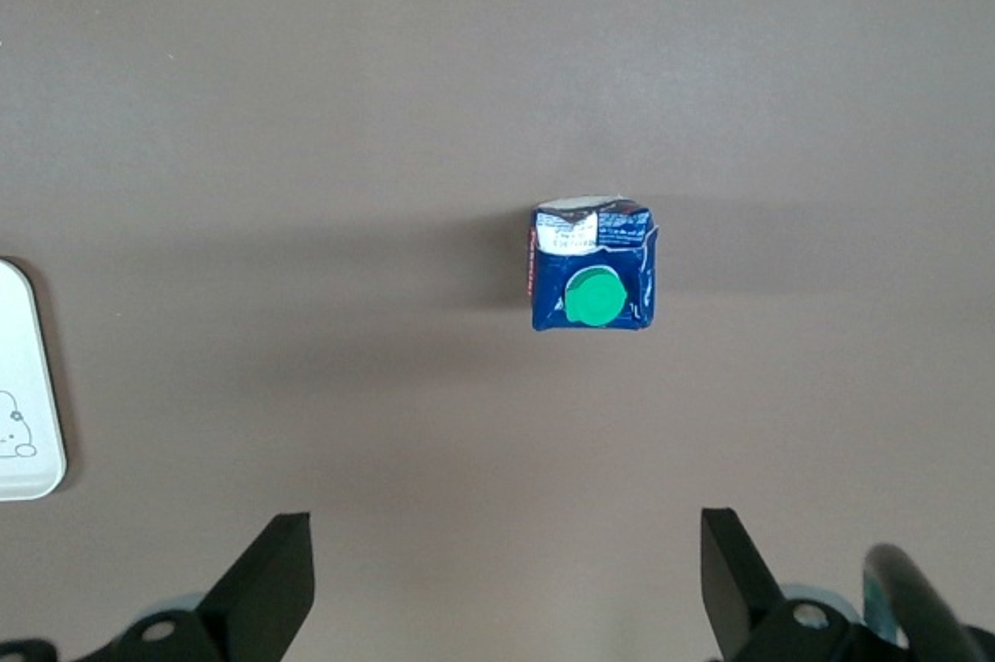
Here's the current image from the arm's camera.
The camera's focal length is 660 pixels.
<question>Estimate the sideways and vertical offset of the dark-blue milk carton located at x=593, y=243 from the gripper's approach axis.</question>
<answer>right by 3.6 centimeters, up by 5.7 centimeters</answer>
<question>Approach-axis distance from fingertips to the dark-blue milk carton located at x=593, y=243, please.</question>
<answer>20.3 centimeters</answer>
